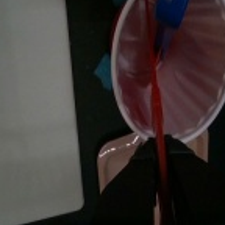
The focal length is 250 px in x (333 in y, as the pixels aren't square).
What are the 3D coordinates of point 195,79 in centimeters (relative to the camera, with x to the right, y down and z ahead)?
(8.2, -2.5, 23.2)

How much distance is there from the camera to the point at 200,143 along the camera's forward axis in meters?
0.332

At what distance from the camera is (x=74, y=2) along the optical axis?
25.9 centimetres

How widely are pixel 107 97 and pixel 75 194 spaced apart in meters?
0.101

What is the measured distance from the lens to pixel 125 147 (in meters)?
0.309

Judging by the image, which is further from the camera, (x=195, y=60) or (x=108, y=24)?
(x=108, y=24)

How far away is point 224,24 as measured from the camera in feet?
0.647

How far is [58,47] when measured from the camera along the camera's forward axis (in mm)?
267

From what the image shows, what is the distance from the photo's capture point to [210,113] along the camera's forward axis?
0.209 metres

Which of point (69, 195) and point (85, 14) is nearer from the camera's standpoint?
point (85, 14)

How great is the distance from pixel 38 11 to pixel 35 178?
0.140 meters

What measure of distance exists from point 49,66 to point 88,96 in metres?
0.048

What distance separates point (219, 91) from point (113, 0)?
0.133 metres

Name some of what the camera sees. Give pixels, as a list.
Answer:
- cup [183, 39]

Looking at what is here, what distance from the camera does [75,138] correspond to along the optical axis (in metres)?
0.294

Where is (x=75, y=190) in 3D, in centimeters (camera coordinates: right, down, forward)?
(-4.5, 7.2, 31.2)

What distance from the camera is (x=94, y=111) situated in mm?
292

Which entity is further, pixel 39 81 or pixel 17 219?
pixel 17 219
